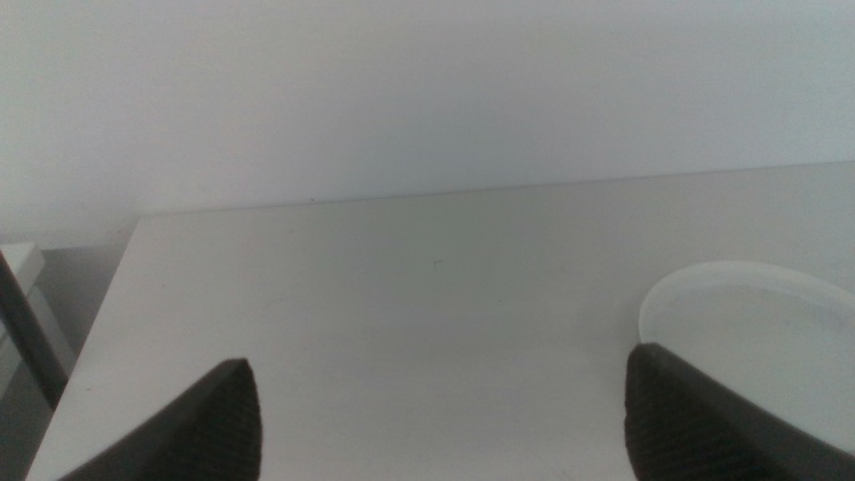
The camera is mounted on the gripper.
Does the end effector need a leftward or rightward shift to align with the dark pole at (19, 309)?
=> left
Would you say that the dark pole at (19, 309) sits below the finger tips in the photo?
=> no
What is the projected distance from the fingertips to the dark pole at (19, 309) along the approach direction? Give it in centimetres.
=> 26.0
